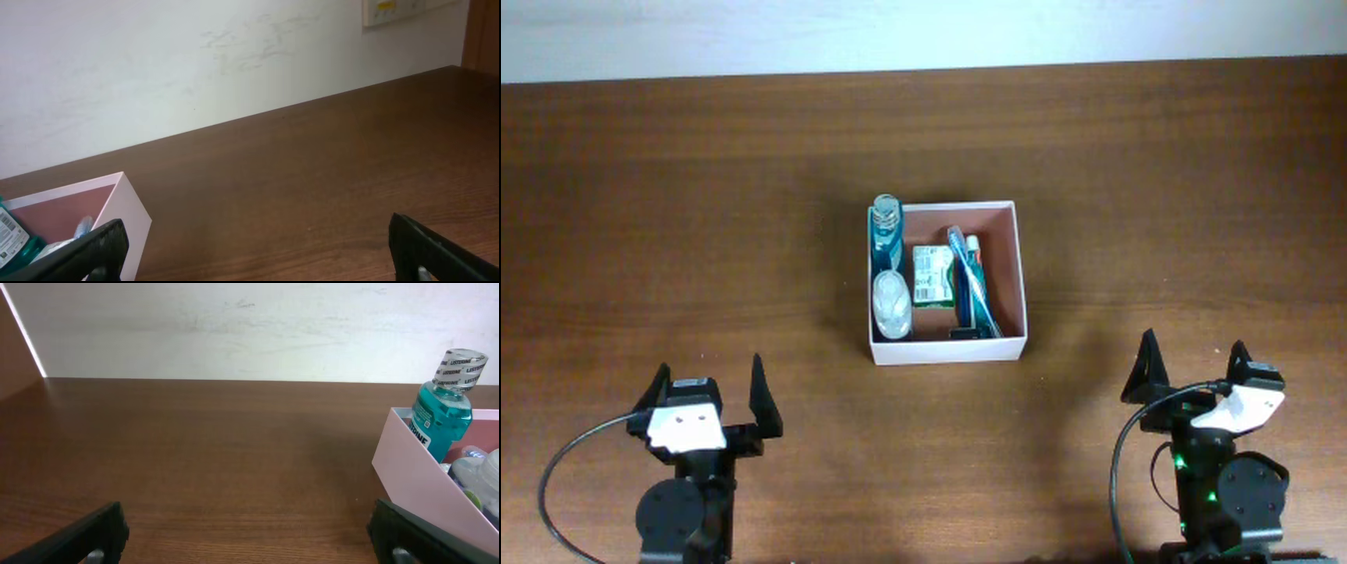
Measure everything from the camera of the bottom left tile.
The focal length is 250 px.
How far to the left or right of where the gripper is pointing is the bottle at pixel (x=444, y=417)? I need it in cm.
right 18.4

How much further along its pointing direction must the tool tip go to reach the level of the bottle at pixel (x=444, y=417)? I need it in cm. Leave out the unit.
14.6

